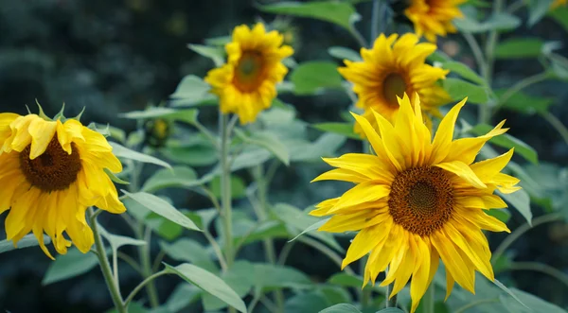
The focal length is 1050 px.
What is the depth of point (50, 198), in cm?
115.2
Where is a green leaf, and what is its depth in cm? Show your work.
Position in the image: (162, 209)
Opposite edges: (122, 190), (200, 230)
Size in pixels = sqrt((200 - 122)**2 + (230 - 190)**2) = 88 px
Actual size ~ 9.4 cm
Distance from the camera = focal length * actual size / size in pixels = 1050 * 9.4 / 88 = 112.2 cm
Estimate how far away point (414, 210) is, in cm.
112.2
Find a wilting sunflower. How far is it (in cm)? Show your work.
Position in the image: (396, 77)
Opposite edges: (339, 72), (445, 77)
Size in pixels = sqrt((445 - 339)**2 + (77 - 72)**2) = 106 px
Actual size ~ 13.5 cm
Distance from the camera = focal length * actual size / size in pixels = 1050 * 13.5 / 106 = 133.7 cm
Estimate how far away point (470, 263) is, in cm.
110.3
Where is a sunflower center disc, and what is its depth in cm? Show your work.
Position in the image: (421, 199)
Opposite edges: (412, 232), (431, 167)
Size in pixels = sqrt((431 - 412)**2 + (232 - 167)**2) = 68 px
Actual size ~ 7.2 cm
Distance from the camera = focal length * actual size / size in pixels = 1050 * 7.2 / 68 = 111.2 cm
